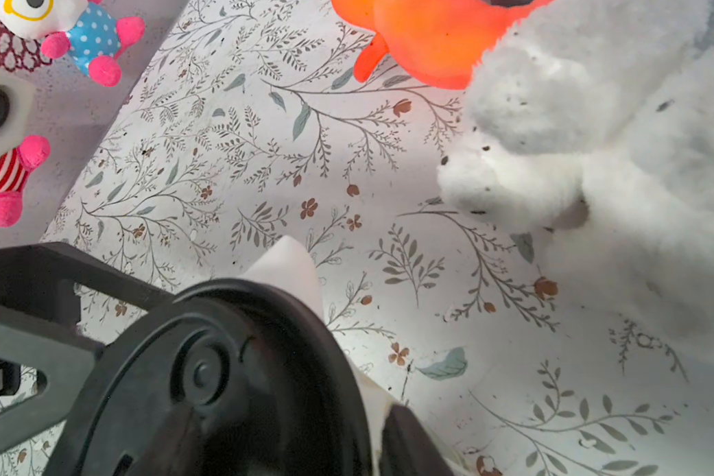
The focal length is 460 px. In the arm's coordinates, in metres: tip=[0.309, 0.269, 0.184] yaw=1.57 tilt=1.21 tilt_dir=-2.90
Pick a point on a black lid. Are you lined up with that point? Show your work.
Black lid: at (236, 353)
Going straight down, the gripper lands at: (295, 435)
Gap right in the picture ≈ -0.009 m
Gap up in the picture ≈ 0.015 m
Picture right, in the arm's axes = (cos(yaw), sin(yaw)) = (cos(1.57), sin(1.57)) = (0.001, 1.000)
Picture up, in the arm's axes = (-sin(yaw), cos(yaw)) = (-1.000, 0.001)
Move = gap right × picture right + gap up × picture up = -0.009 × (0.001, 1.000) + 0.015 × (-1.000, 0.001) = (-0.015, -0.009) m
Goal = tip + move = (0.309, 0.269) + (-0.015, -0.009) = (0.294, 0.260) m
Distance to move = √((-0.015)² + (-0.009)²) = 0.017 m
Lined up (within 0.02 m)? 0.017 < 0.02, so yes
